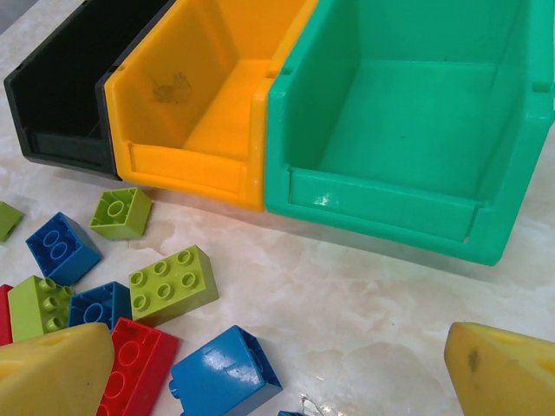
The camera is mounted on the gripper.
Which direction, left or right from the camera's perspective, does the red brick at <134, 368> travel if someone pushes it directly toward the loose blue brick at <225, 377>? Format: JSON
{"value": "right"}
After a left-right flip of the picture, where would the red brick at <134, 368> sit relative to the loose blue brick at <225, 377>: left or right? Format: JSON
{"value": "right"}
